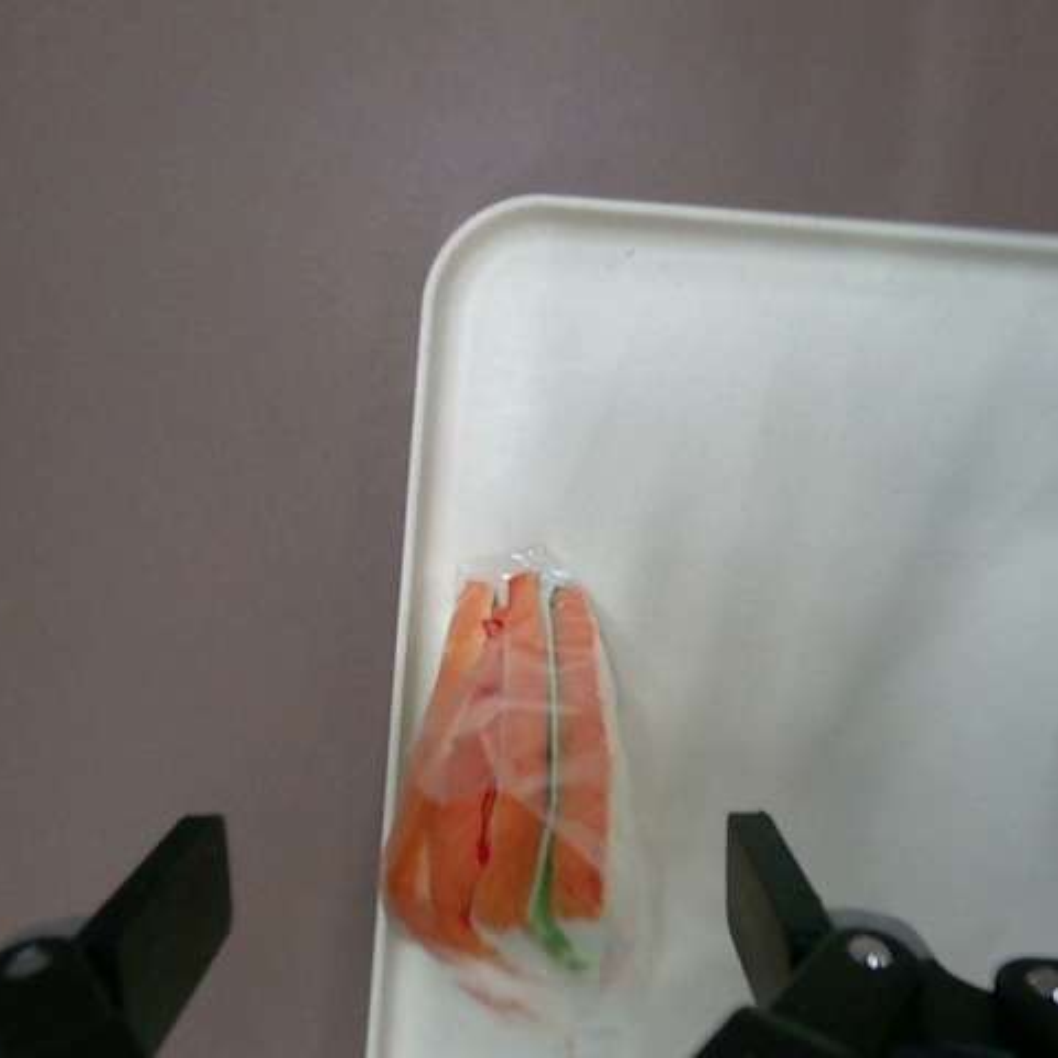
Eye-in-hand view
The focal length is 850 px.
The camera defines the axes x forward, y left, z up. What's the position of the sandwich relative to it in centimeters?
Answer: 20.5, 0.6, -6.2
